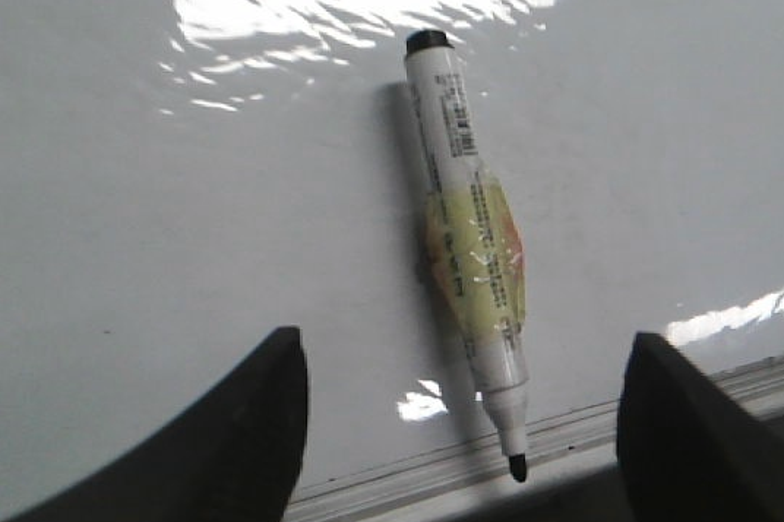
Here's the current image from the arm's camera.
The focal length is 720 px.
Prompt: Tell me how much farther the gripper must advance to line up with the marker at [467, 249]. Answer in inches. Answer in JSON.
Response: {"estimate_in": 3.3}

